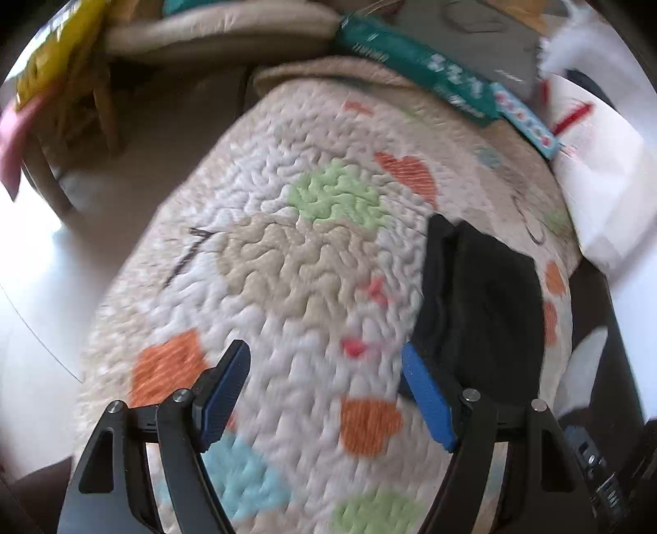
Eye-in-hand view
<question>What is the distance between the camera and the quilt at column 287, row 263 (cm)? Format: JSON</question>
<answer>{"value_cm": 19.5}</answer>
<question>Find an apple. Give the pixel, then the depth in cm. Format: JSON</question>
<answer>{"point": null, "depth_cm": null}</answer>
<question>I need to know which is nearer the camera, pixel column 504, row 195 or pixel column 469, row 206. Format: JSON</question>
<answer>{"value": "pixel column 469, row 206"}</answer>
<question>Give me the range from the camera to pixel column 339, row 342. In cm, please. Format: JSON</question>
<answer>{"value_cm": 18.7}</answer>
